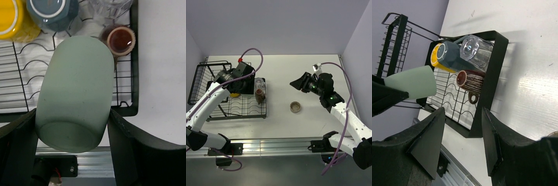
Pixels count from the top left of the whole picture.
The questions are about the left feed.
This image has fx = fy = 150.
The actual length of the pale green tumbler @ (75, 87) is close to 11 centimetres.
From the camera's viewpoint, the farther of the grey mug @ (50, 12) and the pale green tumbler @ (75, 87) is the grey mug.
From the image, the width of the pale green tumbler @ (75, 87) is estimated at 6 centimetres.
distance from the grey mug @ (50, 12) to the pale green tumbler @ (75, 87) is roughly 14 centimetres
